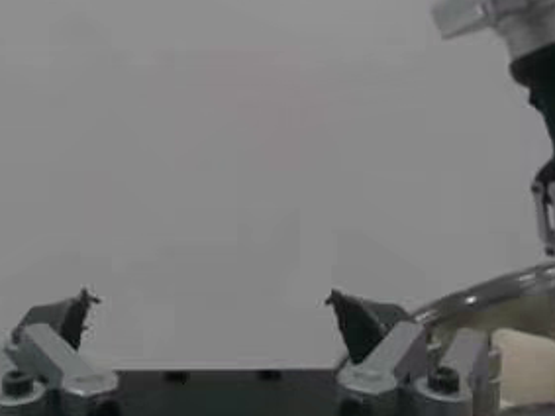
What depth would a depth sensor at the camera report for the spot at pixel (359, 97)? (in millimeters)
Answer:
Roughly 704 millimetres from the viewpoint.
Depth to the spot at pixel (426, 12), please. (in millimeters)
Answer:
It's roughly 725 millimetres from the lens.
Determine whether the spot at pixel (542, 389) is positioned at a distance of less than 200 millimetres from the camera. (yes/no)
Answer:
No.
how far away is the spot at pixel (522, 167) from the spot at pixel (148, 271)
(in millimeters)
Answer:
Straight line: 420 millimetres.
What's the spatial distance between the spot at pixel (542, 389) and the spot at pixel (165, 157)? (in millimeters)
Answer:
Around 383 millimetres.
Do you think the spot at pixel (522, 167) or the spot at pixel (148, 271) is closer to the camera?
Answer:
Looks like the spot at pixel (148, 271).
